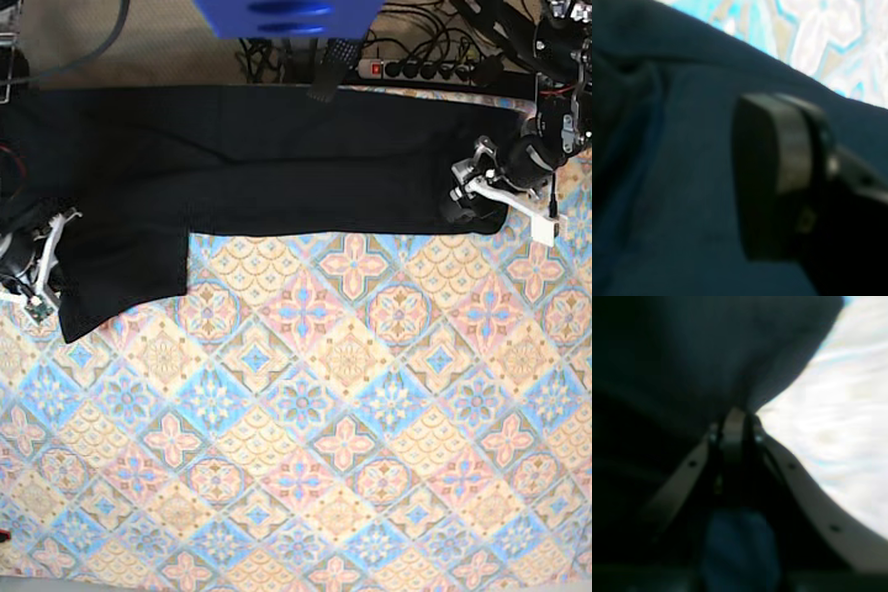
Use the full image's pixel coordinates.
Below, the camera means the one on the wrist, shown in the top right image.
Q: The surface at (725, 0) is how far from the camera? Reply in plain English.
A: Maybe 18.6 centimeters.
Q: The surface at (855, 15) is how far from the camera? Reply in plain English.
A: Maybe 25.9 centimeters.
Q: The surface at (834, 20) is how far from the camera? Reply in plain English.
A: Maybe 24.6 centimeters.
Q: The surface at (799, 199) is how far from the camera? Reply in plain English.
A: Maybe 8.3 centimeters.
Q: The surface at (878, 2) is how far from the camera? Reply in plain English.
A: Maybe 27.2 centimeters.
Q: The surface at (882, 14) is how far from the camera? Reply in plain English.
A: Maybe 27.9 centimeters.
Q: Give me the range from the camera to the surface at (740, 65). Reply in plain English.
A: Its depth is about 17.8 centimeters.
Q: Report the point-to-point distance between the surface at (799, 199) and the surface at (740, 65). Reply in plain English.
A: It's about 10.7 centimeters.
